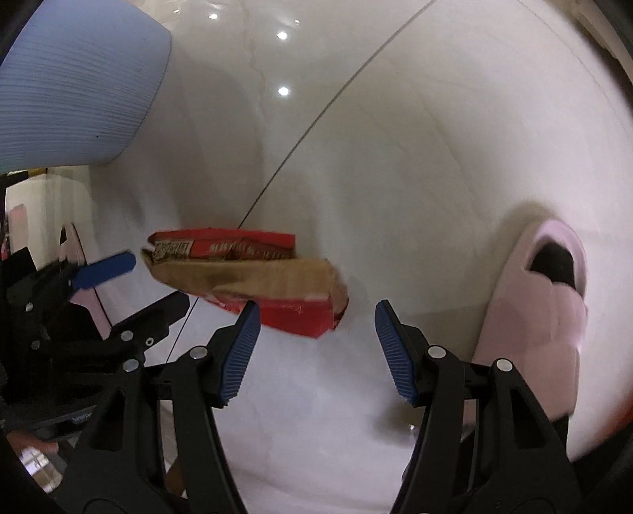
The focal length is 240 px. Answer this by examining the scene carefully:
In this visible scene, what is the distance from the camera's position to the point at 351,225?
14.7 cm

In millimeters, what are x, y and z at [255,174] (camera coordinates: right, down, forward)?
(-42, -49, 153)

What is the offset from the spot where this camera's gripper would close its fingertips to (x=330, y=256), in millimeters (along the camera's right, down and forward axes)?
(6, -31, 24)

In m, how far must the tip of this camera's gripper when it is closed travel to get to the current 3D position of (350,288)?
0.033

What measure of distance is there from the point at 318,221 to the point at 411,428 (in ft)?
0.656

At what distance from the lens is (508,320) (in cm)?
12.8

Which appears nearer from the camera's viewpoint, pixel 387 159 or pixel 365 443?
pixel 387 159

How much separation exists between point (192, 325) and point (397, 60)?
0.264 metres

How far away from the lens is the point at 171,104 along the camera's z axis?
0.518 feet

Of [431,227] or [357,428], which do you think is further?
[357,428]

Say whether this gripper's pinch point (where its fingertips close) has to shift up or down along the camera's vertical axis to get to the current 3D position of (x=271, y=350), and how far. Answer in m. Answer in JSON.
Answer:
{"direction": "down", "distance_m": 0.045}

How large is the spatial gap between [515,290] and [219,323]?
0.731 feet

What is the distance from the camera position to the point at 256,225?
0.520 ft

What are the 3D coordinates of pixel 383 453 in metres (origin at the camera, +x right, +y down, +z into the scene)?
(0.067, 0.211, 0.179)

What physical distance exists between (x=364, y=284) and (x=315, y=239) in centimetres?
4.2

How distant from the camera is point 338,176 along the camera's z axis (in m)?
0.144

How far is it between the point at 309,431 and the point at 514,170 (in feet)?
0.932

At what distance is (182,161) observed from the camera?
0.535 ft

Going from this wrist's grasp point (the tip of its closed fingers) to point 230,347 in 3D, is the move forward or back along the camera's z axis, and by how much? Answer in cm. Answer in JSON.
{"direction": "back", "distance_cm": 4.9}

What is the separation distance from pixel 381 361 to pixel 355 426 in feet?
0.274

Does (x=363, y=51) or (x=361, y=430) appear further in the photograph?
(x=361, y=430)

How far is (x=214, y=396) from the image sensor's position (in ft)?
0.199

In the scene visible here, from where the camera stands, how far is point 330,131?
0.140 meters

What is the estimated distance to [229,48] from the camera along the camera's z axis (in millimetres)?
143

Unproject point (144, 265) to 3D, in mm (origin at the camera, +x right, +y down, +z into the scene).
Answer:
(-169, 17, 193)
